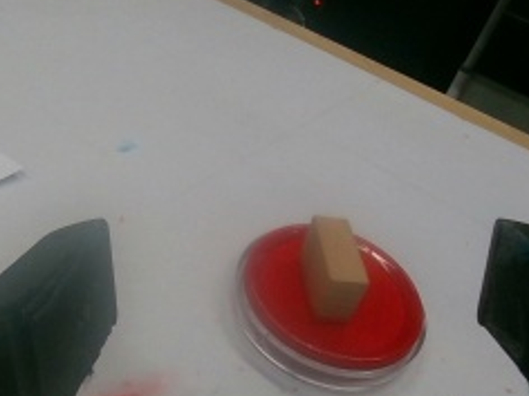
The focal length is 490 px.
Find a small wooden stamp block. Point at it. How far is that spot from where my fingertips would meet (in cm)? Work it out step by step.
Where the fingertips would meet: pixel (297, 269), depth ~ 11.2 cm
Small wooden stamp block: pixel (335, 267), depth ~ 17.2 cm
Ahead = object depth - fingertip depth = 17.2 - 11.2 = 6.0 cm
Right of the fingertips ~ 1.8 cm
Down from the fingertips ~ 0.4 cm
Total distance = sqrt(ahead**2 + right**2 + down**2) = sqrt(6.0**2 + 1.8**2 + 0.4**2) = 6.3 cm
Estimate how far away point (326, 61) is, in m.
0.436
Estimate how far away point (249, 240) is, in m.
0.230
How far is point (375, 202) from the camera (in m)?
0.282
